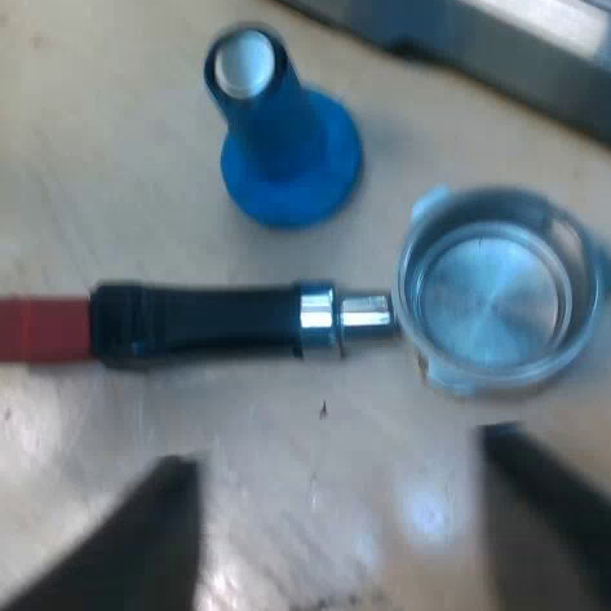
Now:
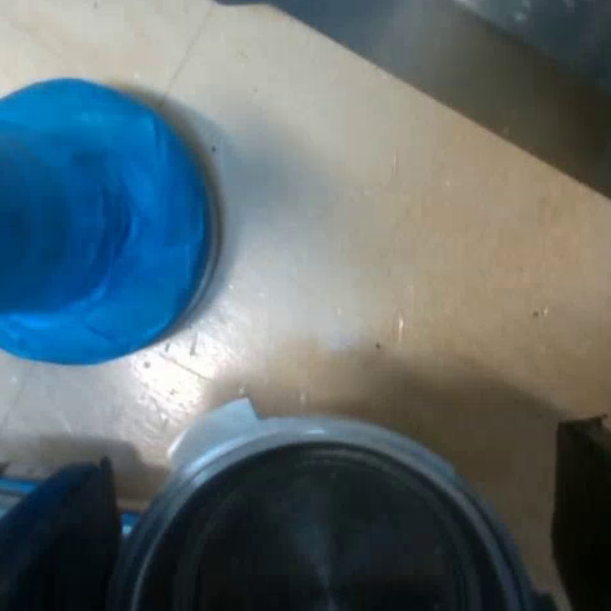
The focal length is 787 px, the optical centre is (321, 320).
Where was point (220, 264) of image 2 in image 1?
[361, 186]
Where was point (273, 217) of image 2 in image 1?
[390, 163]
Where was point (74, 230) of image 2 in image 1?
[312, 128]
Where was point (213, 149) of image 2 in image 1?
[361, 132]
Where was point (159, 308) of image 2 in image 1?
[335, 191]
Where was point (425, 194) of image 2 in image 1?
[469, 150]
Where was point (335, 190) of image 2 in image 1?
[423, 150]
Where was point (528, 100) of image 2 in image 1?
[515, 71]
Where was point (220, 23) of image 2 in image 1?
[368, 76]
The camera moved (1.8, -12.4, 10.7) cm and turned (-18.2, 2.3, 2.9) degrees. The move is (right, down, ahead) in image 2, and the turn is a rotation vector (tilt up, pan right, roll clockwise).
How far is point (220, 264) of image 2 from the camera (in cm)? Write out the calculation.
Match in image 1: (361, 186)
Lens distortion: small
With the camera's turn undone = (361, 186) rotated by (18.2, -2.3, -2.9) degrees = (317, -97)
Disparity in y = -97 - 264 = -361 px
Pixels from centre = -97 - 320 = -417 px
Depth = (focal length × move down - pixels from centre × move ahead) / disparity = (787 × (-12.4) - (-417) × 10.7) / (-361) = (-9758.8 - (-4461.9)) / (-361) = -5296.9 / (-361) = 14.7 cm
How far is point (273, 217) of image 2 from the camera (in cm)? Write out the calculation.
Match in image 1: (390, 163)
Lens distortion: small
With the camera's turn undone = (390, 163) rotated by (18.2, -2.3, -2.9) degrees = (349, -127)
Disparity in y = -127 - 217 = -344 px
Pixels from centre = -127 - 320 = -447 px
Depth = (focal length × move down - pixels from centre × move ahead) / disparity = (787 × (-12.4) - (-447) × 10.7) / (-344) = (-9758.8 - (-4782.9)) / (-344) = -4975.9 / (-344) = 14.5 cm
